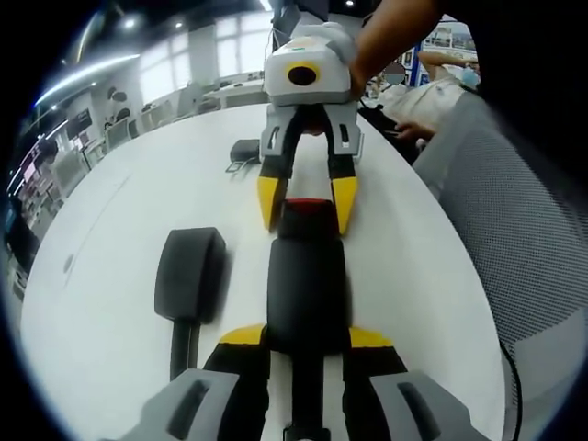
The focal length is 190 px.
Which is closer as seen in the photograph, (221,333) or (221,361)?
(221,361)

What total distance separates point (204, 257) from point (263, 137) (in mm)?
129

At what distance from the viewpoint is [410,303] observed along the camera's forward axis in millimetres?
131

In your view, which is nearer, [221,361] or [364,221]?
[221,361]

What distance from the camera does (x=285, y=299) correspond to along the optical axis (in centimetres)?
10.5

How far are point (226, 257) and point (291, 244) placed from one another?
6.6cm

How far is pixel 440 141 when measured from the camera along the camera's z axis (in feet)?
0.781

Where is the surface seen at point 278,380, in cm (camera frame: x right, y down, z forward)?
(-1.4, 8.8, 9.7)

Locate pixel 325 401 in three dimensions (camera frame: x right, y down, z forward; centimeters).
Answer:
(1.4, 9.9, 8.7)

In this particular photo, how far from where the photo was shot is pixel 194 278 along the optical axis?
12.0cm

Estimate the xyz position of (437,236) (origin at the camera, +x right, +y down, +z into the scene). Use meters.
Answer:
(0.148, -0.001, 0.177)

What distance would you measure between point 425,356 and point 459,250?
0.418 ft

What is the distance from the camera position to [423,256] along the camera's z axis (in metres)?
0.160

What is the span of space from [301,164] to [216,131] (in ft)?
0.908

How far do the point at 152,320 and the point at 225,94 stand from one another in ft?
7.006

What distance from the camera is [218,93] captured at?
1.454m

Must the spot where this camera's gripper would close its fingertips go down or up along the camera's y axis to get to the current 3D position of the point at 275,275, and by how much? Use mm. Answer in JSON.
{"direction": "up", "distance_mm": 36}

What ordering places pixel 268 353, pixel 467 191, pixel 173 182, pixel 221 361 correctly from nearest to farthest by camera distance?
1. pixel 221 361
2. pixel 268 353
3. pixel 467 191
4. pixel 173 182

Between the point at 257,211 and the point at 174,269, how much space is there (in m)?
0.102

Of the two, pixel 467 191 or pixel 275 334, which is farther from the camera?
pixel 467 191

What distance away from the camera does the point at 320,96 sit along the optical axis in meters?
0.151

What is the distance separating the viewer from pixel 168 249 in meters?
0.131

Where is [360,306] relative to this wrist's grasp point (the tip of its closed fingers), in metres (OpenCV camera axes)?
(0.039, -0.009, 0.017)

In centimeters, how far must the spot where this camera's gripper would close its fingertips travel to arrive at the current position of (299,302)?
2.7

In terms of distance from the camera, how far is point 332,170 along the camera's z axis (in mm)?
159

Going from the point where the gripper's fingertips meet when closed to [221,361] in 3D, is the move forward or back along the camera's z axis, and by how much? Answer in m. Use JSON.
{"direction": "back", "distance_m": 0.049}

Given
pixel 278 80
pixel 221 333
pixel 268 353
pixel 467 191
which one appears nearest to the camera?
pixel 268 353
